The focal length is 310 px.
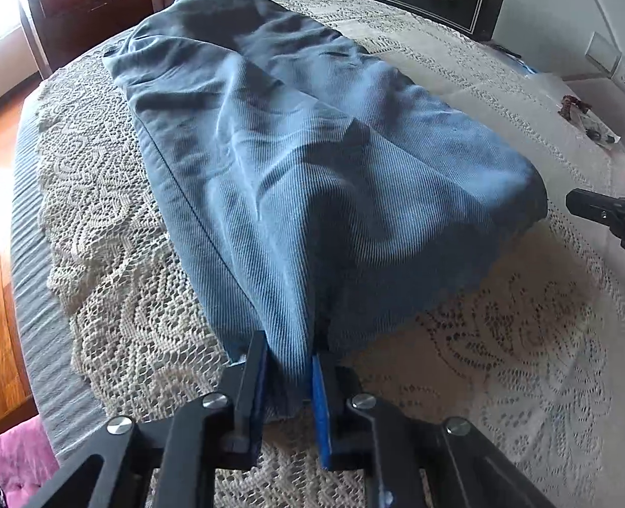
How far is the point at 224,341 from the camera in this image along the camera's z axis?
0.391ft

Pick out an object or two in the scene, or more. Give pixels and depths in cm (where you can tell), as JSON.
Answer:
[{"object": "lace bedspread", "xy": [513, 352]}, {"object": "blue garment", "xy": [287, 150], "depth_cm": 13.5}]

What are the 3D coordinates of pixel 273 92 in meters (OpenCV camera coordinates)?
(-0.023, -0.103, 0.178)

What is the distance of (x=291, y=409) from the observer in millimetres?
106

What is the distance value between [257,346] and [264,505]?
70 millimetres

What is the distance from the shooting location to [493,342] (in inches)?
5.49

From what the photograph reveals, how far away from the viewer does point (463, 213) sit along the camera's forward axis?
127 millimetres

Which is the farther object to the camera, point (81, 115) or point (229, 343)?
point (81, 115)

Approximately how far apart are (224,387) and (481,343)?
0.13 m

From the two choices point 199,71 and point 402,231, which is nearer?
point 402,231

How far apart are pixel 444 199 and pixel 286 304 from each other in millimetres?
83

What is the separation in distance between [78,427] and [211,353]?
8.1 cm

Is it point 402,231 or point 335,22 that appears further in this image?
point 335,22

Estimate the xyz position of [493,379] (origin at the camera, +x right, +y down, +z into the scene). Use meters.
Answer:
(0.094, 0.062, 0.129)

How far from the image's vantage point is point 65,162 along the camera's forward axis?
19.0cm

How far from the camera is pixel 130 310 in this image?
13.4 cm

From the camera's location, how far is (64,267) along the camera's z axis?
0.14 metres

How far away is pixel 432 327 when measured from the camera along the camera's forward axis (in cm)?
14.2
